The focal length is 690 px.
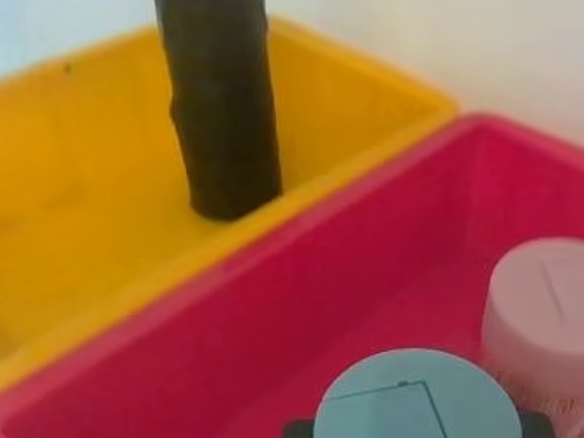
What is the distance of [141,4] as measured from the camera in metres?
0.54

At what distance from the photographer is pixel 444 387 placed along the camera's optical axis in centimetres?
16.2

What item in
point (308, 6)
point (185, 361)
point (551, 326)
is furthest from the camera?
point (308, 6)

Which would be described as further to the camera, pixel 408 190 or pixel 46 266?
pixel 46 266

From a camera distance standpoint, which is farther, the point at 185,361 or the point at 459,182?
the point at 459,182

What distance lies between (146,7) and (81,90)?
0.621 feet

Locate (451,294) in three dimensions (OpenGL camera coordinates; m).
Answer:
(0.071, -0.034, -0.300)

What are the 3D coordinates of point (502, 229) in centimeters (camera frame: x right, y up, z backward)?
(9.5, -0.5, -30.5)

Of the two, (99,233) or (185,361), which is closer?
(185,361)

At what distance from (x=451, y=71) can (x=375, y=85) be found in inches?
2.25

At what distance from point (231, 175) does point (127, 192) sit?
0.07 metres

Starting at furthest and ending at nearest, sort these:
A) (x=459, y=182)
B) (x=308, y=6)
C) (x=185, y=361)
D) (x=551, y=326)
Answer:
1. (x=308, y=6)
2. (x=459, y=182)
3. (x=185, y=361)
4. (x=551, y=326)

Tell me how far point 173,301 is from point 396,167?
10.3 centimetres

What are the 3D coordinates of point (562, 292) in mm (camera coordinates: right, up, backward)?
(75, -20, -184)

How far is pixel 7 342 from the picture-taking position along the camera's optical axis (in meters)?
0.31

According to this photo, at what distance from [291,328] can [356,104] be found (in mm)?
137

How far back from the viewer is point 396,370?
0.551 feet

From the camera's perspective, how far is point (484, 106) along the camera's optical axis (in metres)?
0.36

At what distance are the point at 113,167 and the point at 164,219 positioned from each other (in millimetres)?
46

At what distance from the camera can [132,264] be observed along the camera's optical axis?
0.34m

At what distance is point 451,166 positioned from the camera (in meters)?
0.29

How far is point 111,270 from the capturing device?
13.24 inches

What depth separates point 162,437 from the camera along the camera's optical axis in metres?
0.24
